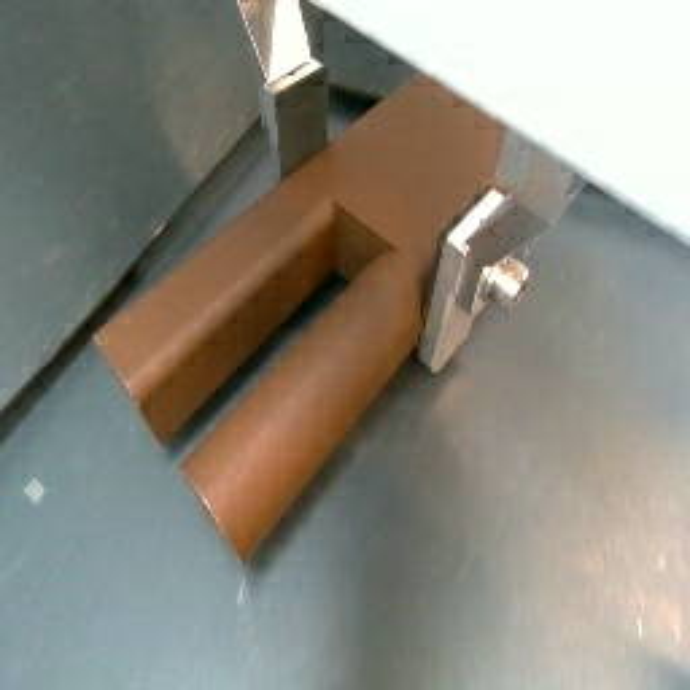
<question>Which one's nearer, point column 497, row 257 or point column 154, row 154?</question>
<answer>Point column 497, row 257</answer>
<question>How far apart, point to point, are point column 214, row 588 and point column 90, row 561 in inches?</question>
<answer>Approx. 1.4 in</answer>
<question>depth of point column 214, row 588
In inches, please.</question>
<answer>Approx. 4.4 in</answer>
